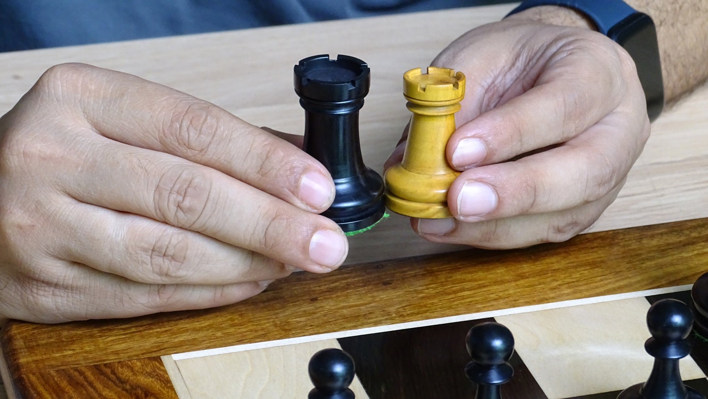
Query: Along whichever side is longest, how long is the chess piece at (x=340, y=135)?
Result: 5.5 centimetres
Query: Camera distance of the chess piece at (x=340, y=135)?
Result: 32.3 centimetres
